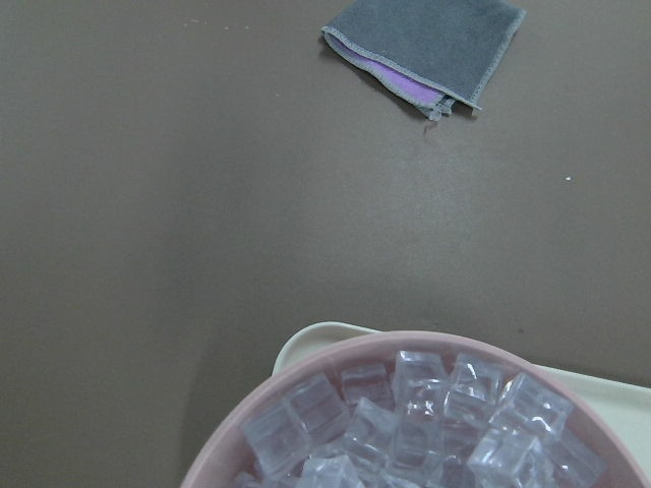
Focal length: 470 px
Is the spot at x=347, y=402 nearer to the point the photo was taken from than the spot at x=31, y=142?
(1) No
(2) Yes

(2)

The spot at x=624, y=144 from the spot at x=362, y=231, distance?
(1) 12.7 inches
(2) 8.4 inches

(2)

which is nearer, the spot at x=362, y=231 or the spot at x=492, y=31
(1) the spot at x=362, y=231
(2) the spot at x=492, y=31

(1)

Which one is farther, camera-wise: the spot at x=288, y=338 or the spot at x=624, y=144?
(1) the spot at x=288, y=338
(2) the spot at x=624, y=144

(2)

Find the distance between the spot at x=58, y=393 and the camera.
(1) 23.8 inches
(2) 51.1 inches
(3) 11.1 inches

(3)

